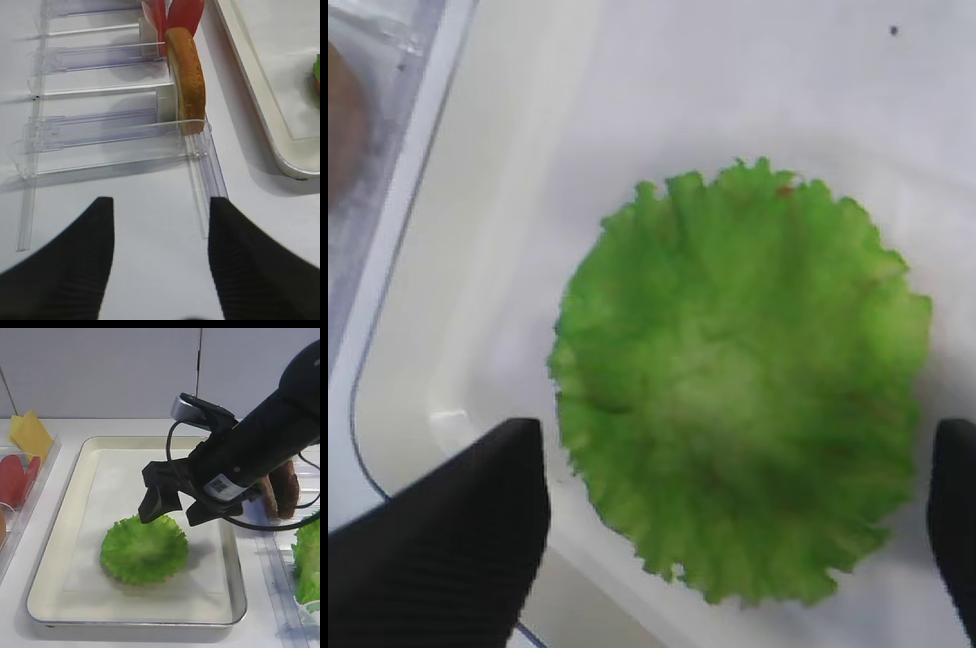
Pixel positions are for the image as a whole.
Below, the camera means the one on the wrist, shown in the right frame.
> What is the forward (approach-axis) distance from the jaw tips to the lettuce at pixel <741, 377> (centimetres)? Just the number.
5.6
